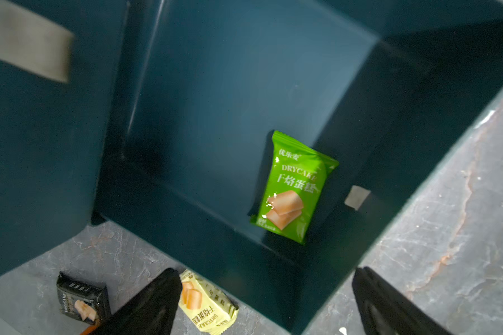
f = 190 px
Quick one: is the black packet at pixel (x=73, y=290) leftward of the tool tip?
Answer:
Yes.
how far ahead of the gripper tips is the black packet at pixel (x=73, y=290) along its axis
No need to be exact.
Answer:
About 8 centimeters.
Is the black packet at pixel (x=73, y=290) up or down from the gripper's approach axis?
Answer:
Down.
